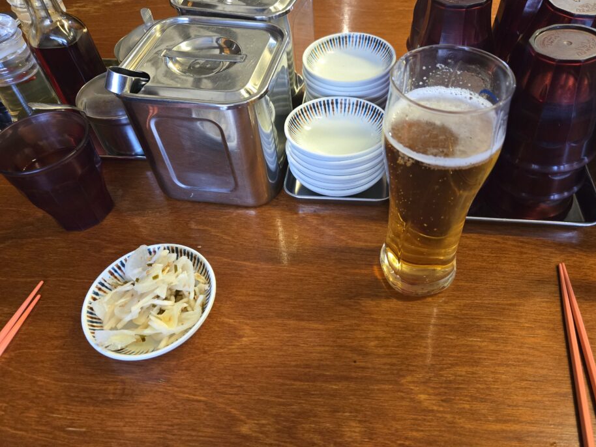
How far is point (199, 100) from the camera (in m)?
0.355
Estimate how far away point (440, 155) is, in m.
0.267
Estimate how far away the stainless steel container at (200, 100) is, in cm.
41.7
